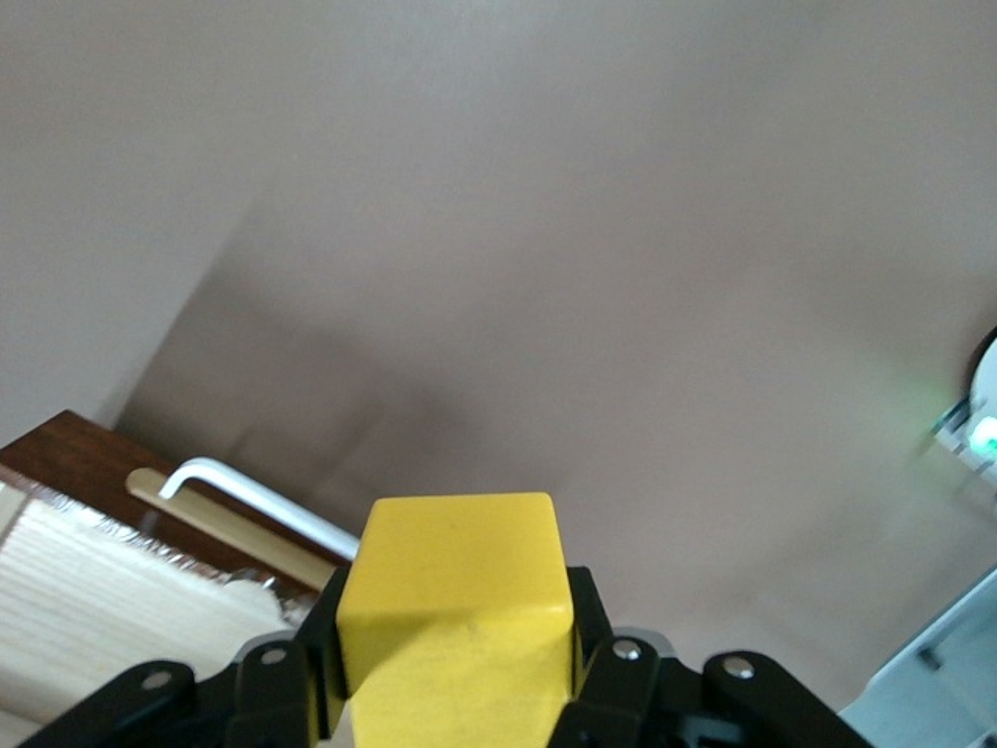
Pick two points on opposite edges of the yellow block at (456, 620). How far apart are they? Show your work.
Real size ≈ 5.0 cm
Edge pixels: (337, 620), (572, 620)
Size in pixels = 572 - 337 = 235 px
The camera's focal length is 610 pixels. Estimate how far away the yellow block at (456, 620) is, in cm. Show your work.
Depth = focal length * real size / size in pixels = 610 * 5.0 / 235 = 13.0 cm
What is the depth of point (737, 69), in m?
0.444
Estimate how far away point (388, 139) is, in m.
0.438
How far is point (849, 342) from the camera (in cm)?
53.5
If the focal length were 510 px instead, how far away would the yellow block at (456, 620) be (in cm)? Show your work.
Depth = focal length * real size / size in pixels = 510 * 5.0 / 235 = 10.9 cm
